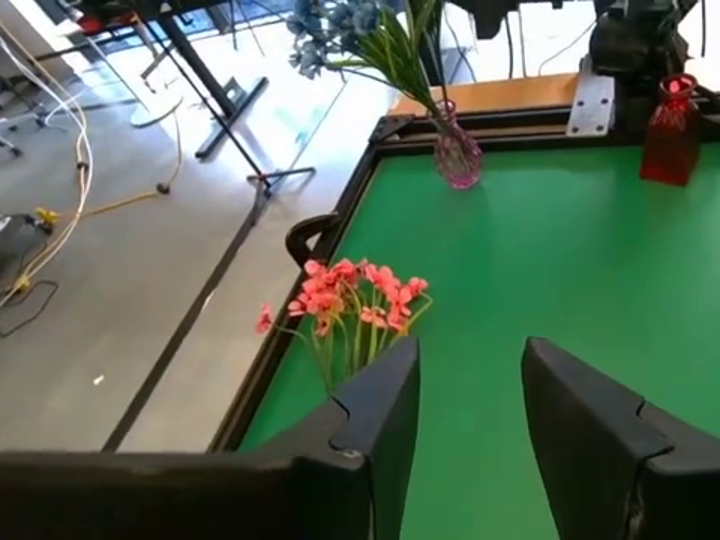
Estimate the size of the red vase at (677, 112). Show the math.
Physical span ≈ 11.1 cm
Opposite edges: (666, 182), (684, 74)
Apparent span = √((684 − 666)² + (182 − 74)²) = 109 px
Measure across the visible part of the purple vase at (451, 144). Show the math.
Physical span ≈ 5.0 cm
Opposite edges: (435, 146), (475, 142)
Apparent span = √((475 − 435)² + (146 − 142)²) = 40 px
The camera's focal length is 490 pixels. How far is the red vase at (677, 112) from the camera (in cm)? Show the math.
Depth = focal length × physical span / apparent span = 490 × 11.1 / 109 = 49.9 cm
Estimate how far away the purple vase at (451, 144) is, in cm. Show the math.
Depth = focal length × physical span / apparent span = 490 × 5.0 / 40 = 61.2 cm
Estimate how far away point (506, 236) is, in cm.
56.3
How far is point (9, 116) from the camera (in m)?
3.837
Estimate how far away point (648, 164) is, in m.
0.539
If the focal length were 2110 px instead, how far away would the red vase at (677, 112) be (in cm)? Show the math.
Depth = focal length × physical span / apparent span = 2110 × 11.1 / 109 = 214.9 cm
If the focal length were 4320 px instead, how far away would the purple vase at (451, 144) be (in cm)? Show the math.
Depth = focal length × physical span / apparent span = 4320 × 5.0 / 40 = 540.0 cm
